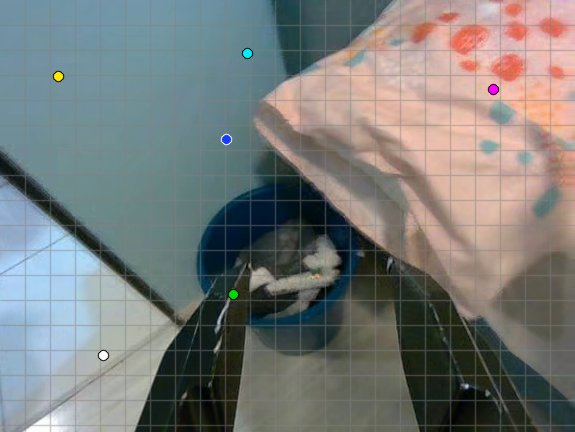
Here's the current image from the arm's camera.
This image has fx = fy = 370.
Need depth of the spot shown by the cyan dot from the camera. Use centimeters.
55.6 centimetres
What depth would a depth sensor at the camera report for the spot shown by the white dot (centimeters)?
89.0 centimetres
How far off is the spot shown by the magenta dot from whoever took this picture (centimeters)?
37.9 centimetres
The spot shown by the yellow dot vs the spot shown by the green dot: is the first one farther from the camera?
Yes
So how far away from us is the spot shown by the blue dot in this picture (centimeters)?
62.9 centimetres
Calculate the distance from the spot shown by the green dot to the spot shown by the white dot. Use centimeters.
96.9 centimetres
